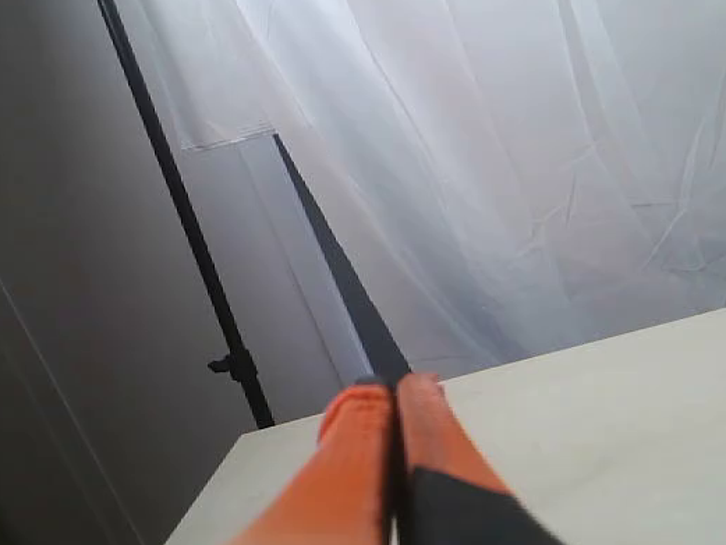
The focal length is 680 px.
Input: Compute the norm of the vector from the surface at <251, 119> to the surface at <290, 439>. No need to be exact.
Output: Approx. 40 cm
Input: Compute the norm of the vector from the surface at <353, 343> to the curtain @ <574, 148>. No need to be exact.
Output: Approx. 49 cm
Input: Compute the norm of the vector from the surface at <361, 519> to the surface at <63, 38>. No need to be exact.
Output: Approx. 105 cm
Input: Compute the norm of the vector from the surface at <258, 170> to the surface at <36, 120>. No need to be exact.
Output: Approx. 33 cm
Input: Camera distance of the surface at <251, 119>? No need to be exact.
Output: Approx. 87 cm
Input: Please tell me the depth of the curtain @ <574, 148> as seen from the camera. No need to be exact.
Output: Approx. 78 cm
